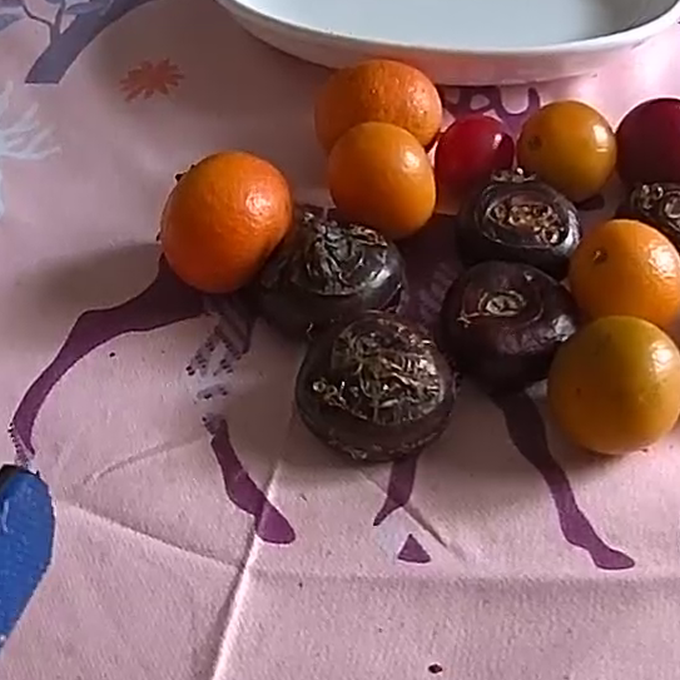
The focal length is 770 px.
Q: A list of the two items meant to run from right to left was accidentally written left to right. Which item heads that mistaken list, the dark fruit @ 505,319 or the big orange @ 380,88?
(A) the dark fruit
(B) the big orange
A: (B)
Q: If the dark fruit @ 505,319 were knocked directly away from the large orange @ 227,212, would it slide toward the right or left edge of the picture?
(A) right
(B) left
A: (A)
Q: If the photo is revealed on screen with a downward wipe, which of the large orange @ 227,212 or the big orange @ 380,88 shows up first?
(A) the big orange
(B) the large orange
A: (A)
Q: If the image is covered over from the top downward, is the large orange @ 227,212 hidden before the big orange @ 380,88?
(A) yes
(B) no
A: (B)
